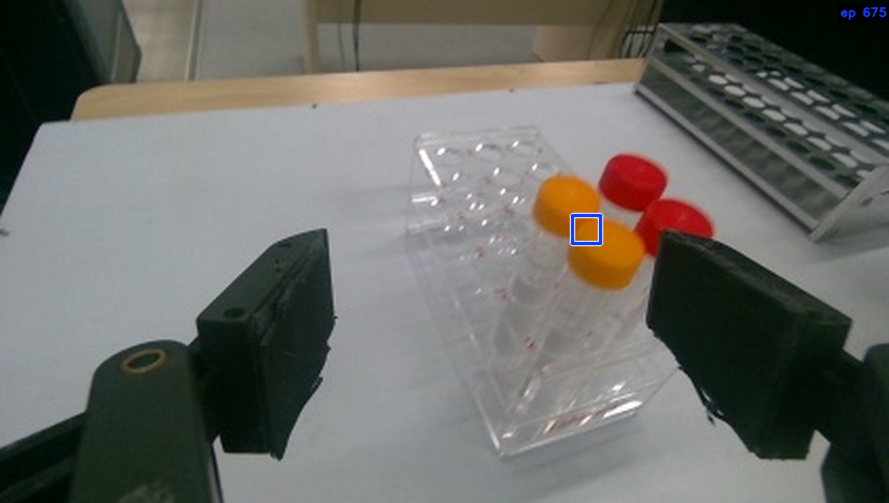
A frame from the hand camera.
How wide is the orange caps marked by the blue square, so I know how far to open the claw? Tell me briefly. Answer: I'd put it at 21mm.
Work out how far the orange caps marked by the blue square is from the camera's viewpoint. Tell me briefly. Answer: It's about 143mm away.
